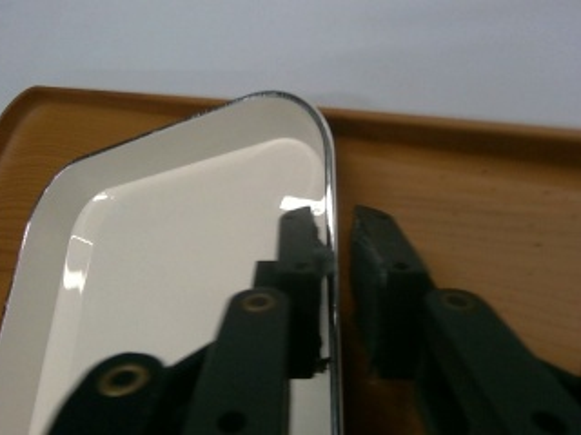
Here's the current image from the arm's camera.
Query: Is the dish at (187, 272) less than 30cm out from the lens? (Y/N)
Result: Y
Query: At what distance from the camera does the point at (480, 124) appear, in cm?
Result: 10.0cm
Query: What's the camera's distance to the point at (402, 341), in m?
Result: 0.072m
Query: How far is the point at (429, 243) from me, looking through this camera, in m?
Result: 0.106m
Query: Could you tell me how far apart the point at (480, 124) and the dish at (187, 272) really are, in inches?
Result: 4.1in
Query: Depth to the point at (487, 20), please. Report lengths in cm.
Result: 12.1cm
